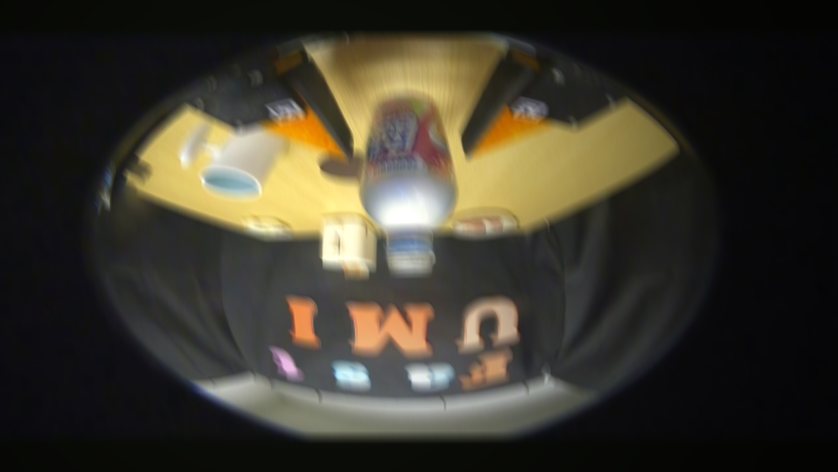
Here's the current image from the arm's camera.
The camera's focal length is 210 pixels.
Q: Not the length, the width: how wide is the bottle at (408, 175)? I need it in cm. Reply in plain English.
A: Just about 6.4 cm.
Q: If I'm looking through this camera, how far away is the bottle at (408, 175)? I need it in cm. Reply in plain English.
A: The depth is 12.3 cm.
